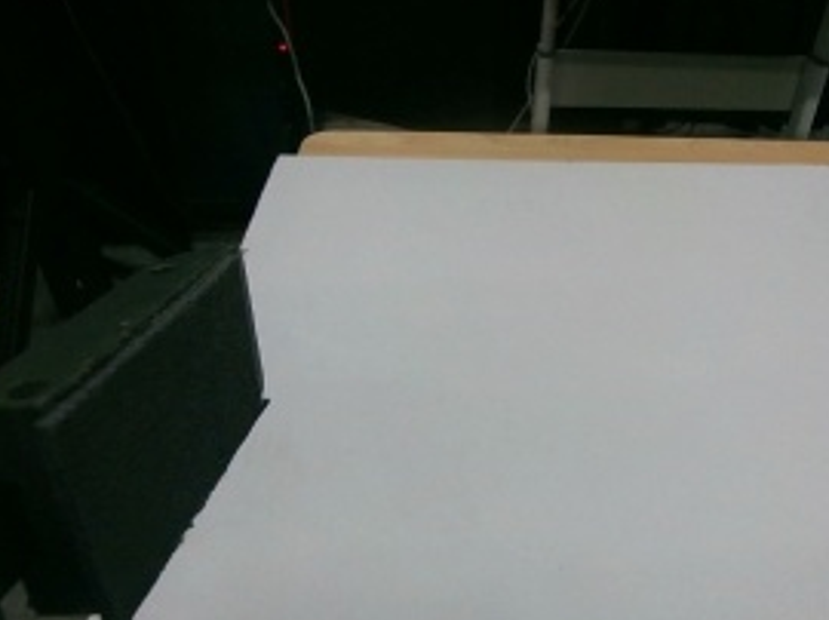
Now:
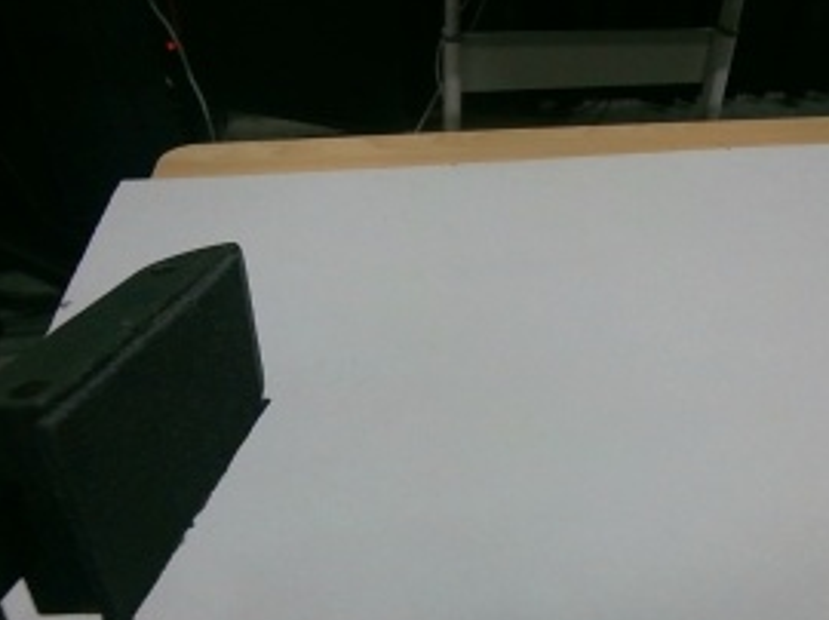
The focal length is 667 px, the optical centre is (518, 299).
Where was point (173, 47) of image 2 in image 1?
[285, 49]
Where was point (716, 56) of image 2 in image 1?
[808, 85]
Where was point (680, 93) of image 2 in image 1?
[766, 121]
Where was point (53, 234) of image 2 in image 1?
[169, 213]
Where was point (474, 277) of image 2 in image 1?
[587, 258]
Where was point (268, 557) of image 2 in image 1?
[422, 459]
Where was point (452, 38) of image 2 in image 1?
[547, 53]
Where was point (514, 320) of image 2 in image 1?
[624, 297]
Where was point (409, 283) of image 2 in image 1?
[530, 259]
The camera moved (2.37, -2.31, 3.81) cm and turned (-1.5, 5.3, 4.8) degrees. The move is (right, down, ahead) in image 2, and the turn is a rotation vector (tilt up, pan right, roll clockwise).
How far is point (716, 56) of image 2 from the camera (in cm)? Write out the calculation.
Same point in image 1: (808, 85)
Lens distortion: small
With the camera's turn undone = (808, 85) rotated by (1.5, -5.3, -4.8) degrees = (721, 53)
Shift in x = 721 - 716 = 5 px, too small to triangulate
Estimated depth ≈ 172.7 cm
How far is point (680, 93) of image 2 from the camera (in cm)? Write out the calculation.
Same point in image 1: (766, 121)
Lens distortion: small
With the camera's turn undone = (766, 121) rotated by (1.5, -5.3, -4.8) degrees = (684, 90)
Shift in x = 684 - 680 = 4 px, too small to triangulate
Estimated depth ≈ 243.2 cm
